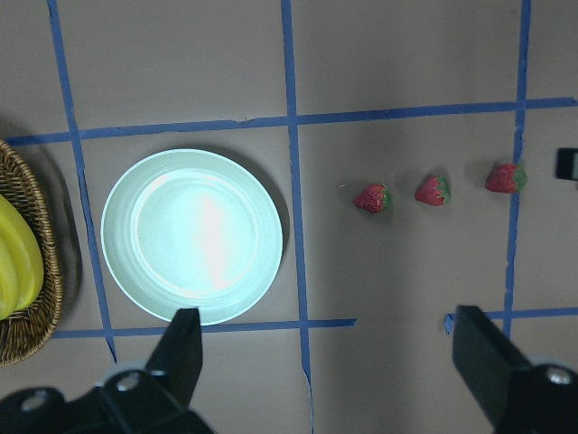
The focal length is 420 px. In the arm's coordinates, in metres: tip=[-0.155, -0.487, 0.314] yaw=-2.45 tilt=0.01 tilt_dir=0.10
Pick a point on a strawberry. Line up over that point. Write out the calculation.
Strawberry: at (508, 178)
Going straight down, the gripper lands at: (315, 194)
Error right in the image ≈ 0.194 m
Error up in the image ≈ 0.018 m
Image right, in the arm's axes = (cos(yaw), sin(yaw)) = (cos(-2.45), sin(-2.45)) = (-0.770, -0.638)
Image up, in the arm's axes = (-sin(yaw), cos(yaw)) = (0.638, -0.770)
Move = error right × image right + error up × image up = 0.194 × (-0.770, -0.638) + 0.018 × (0.638, -0.770) = (-0.138, -0.138) m
Target = tip + move = (-0.155, -0.487) + (-0.138, -0.138) = (-0.293, -0.625) m
Length of the move = √((-0.138)² + (-0.138)²) = 0.195 m
Lined up before moving (within 0.02 m)? 0.195 ≥ 0.02, so no
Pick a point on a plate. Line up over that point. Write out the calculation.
Plate: at (191, 235)
Going straight down, the gripper lands at: (315, 194)
Error right in the image ≈ -0.139 m
Error up in the image ≈ -0.044 m
Image right, in the arm's axes = (cos(yaw), sin(yaw)) = (cos(-2.45), sin(-2.45)) = (-0.770, -0.638)
Image up, in the arm's axes = (-sin(yaw), cos(yaw)) = (0.638, -0.770)
Move = error right × image right + error up × image up = -0.139 × (-0.770, -0.638) + (-0.044) × (0.638, -0.770) = (0.079, 0.123) m
Target = tip + move = (-0.155, -0.487) + (0.079, 0.123) = (-0.076, -0.364) m
Length of the move = √(0.079² + 0.123²) = 0.146 m
Lined up before moving (within 0.02 m)? 0.146 ≥ 0.02, so no
